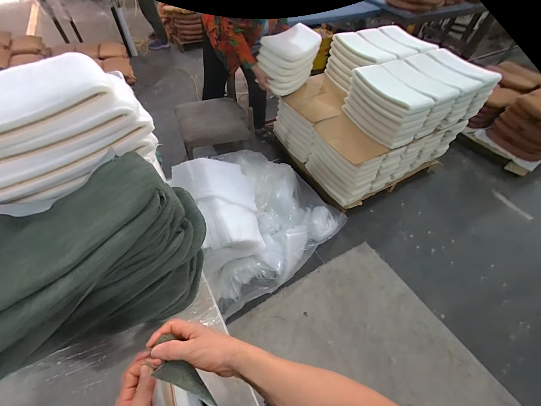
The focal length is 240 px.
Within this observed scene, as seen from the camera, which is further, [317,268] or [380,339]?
[317,268]

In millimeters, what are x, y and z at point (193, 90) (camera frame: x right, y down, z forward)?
(-831, -1211, 2614)

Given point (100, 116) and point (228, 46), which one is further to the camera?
point (228, 46)

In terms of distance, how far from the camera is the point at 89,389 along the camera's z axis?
0.512 meters

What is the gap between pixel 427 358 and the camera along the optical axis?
117.6 cm

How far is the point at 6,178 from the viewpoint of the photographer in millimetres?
539

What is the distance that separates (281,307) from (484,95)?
1.708 meters

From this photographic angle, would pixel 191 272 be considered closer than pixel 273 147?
Yes

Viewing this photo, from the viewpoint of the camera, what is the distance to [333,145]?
147.2cm

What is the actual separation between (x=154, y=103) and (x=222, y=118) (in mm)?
1271

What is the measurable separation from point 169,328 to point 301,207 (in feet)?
4.032

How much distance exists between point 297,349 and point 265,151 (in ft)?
5.028

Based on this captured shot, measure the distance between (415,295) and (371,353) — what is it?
0.390 metres

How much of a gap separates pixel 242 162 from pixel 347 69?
0.977m

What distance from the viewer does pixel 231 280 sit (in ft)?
4.068

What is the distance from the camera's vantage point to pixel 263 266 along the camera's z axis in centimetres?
129.3

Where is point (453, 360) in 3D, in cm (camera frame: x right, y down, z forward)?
(88.8, 76.0, 117.4)

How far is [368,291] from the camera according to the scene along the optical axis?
1.382m

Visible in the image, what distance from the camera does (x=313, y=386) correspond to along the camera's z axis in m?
0.354

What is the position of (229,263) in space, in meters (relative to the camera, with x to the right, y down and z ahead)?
(-0.219, 0.320, 1.284)

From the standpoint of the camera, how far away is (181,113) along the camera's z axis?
1590 millimetres

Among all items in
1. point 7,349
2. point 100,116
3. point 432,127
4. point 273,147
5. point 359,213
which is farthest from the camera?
point 273,147

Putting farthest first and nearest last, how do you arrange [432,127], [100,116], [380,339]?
[432,127] > [380,339] > [100,116]
